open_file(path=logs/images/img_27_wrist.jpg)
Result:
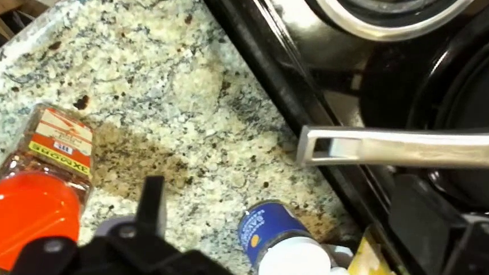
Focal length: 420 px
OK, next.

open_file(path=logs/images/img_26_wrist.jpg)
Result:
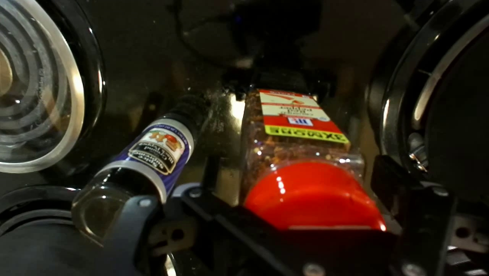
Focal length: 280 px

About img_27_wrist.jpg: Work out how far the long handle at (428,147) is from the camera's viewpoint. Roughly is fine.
260 millimetres
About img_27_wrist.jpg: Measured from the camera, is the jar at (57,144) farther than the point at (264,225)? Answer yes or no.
no
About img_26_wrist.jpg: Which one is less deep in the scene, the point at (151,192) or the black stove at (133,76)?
the point at (151,192)
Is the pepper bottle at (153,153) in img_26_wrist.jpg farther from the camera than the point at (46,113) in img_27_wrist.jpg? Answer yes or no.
no
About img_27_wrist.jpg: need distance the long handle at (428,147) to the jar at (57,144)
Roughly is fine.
238 millimetres
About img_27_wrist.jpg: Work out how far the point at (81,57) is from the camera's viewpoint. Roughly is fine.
338 millimetres
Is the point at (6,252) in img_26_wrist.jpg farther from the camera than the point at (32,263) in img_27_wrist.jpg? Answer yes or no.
yes
